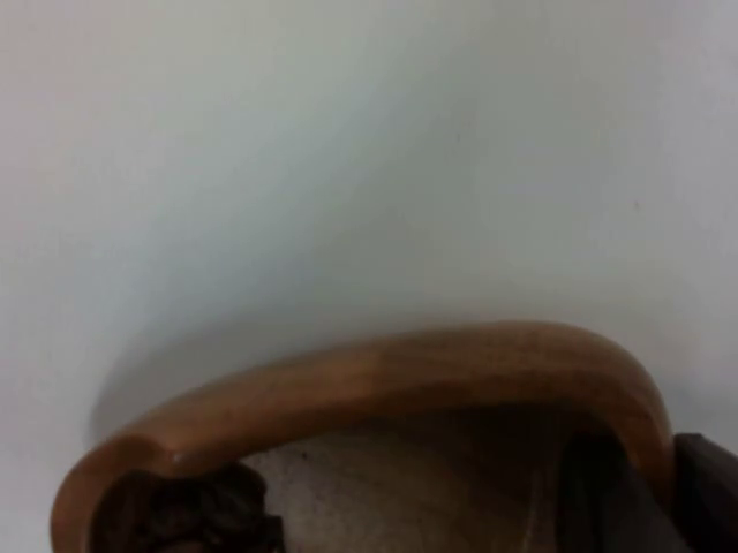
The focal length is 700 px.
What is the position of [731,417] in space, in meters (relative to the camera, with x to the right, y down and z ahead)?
(0.068, 0.023, 0.133)

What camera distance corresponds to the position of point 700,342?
0.130 meters

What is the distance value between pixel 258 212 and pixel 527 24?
0.182ft

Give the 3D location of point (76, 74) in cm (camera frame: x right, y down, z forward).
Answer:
(-4.6, -3.6, 11.3)

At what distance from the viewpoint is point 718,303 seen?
0.130 meters

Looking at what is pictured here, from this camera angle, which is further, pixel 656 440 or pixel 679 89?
pixel 679 89

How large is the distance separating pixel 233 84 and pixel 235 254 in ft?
0.091

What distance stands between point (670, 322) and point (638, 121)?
1.44 inches

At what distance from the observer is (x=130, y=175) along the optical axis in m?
0.116

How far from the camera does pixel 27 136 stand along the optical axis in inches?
4.47

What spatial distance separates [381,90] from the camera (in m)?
0.118

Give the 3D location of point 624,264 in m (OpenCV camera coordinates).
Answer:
(0.046, -0.006, 0.127)

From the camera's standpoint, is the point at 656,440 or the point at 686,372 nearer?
the point at 656,440

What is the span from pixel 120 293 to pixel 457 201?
0.194 ft

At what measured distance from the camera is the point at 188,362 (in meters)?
0.121

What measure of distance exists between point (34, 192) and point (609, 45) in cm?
9.9

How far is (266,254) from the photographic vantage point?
12.0 centimetres

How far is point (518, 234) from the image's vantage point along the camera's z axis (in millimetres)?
124

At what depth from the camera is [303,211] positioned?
12.0 cm
